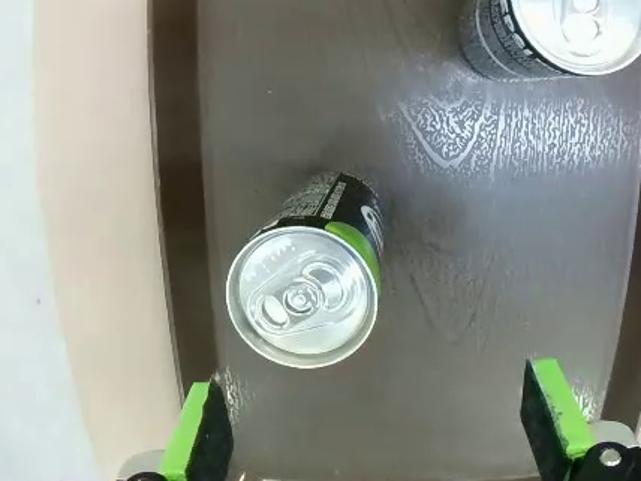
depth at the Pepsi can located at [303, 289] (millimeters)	181
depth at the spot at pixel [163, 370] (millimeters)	339
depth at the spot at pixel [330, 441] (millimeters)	339
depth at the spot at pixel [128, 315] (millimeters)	329
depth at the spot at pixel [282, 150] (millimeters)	287
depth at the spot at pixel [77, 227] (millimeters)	315
